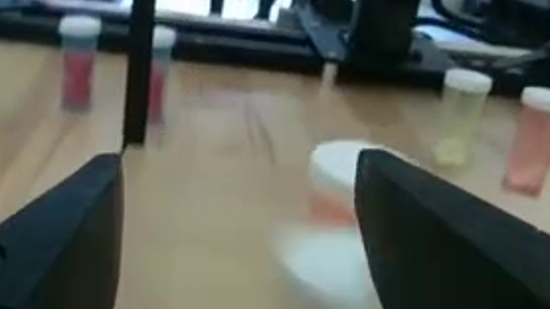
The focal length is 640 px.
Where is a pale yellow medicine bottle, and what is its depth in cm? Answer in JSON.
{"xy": [465, 84], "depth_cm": 39.1}
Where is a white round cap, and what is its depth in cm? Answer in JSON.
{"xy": [80, 26], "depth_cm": 42.3}
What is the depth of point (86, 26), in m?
0.42
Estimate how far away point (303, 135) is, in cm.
42.6
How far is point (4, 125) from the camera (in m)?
0.39
